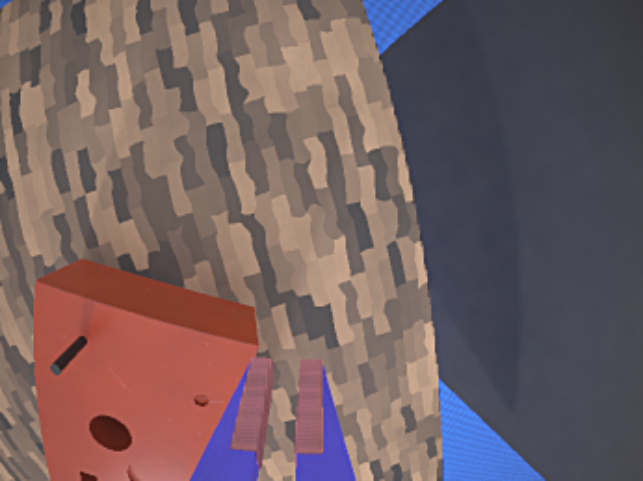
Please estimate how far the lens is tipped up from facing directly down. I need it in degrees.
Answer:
15
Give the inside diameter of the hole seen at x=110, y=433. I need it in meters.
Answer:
0.03
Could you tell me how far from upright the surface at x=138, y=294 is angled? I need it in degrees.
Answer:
0
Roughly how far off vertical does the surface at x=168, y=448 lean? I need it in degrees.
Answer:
88
